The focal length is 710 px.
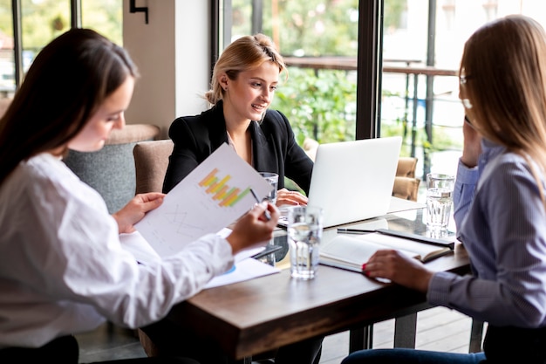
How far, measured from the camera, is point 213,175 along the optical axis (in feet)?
5.38

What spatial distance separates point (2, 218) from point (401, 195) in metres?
1.77

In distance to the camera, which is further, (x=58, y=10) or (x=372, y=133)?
(x=58, y=10)

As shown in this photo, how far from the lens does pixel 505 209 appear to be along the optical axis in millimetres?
1288

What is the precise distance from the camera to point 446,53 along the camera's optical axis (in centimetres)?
259

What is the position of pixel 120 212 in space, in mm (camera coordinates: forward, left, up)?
(1787, 381, -76)

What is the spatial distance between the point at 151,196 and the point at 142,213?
0.06 m

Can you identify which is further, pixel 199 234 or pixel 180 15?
pixel 180 15

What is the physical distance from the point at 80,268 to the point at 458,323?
6.84 ft

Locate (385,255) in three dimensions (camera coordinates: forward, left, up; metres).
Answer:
(1.50, -0.23, -0.15)

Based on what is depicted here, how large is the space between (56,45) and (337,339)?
79.0 inches

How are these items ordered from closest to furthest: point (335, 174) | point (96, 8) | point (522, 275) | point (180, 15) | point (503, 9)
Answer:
point (522, 275) < point (335, 174) < point (503, 9) < point (180, 15) < point (96, 8)

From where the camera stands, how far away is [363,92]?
2742 millimetres

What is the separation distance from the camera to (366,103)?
8.98ft

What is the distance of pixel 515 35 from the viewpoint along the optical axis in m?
1.40

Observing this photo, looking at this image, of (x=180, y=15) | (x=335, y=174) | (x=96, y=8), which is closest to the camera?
(x=335, y=174)

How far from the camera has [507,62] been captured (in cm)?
139

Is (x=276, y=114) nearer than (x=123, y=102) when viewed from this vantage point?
No

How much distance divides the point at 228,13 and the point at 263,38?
1.17 metres

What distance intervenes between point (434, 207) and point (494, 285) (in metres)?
0.63

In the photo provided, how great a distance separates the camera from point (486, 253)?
4.53ft

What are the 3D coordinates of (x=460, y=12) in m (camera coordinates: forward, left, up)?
(2.49, -0.65, 0.59)

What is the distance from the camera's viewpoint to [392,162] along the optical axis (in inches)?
78.8
